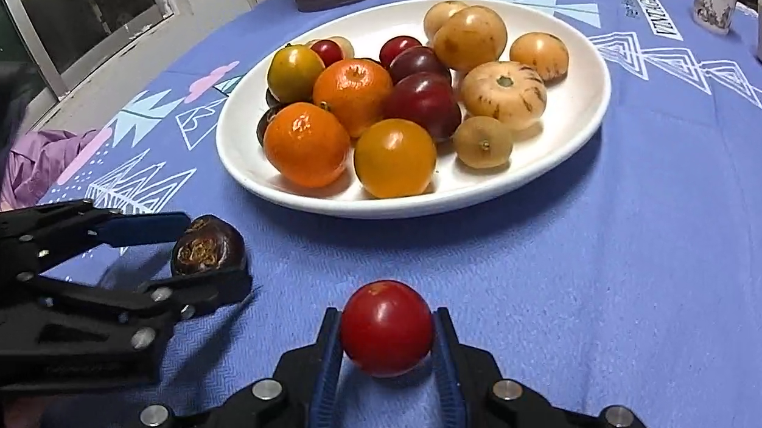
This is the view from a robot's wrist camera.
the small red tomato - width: 2.7 cm
